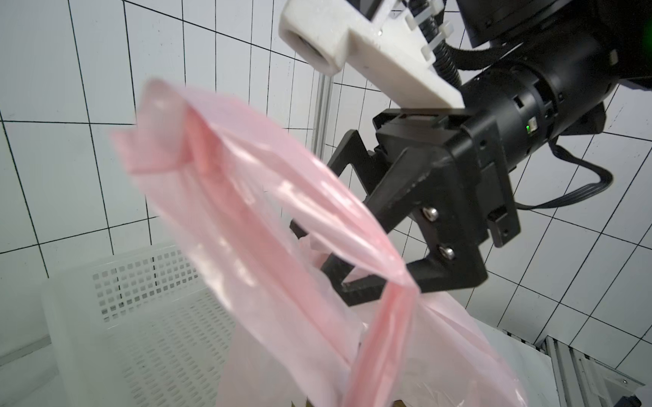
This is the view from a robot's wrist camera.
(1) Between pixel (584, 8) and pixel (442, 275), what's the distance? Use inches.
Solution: about 5.7 inches
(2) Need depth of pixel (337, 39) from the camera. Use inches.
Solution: about 3.9 inches
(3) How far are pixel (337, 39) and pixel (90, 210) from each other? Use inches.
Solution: about 19.5 inches
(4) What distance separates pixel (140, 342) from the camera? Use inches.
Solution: about 16.0 inches
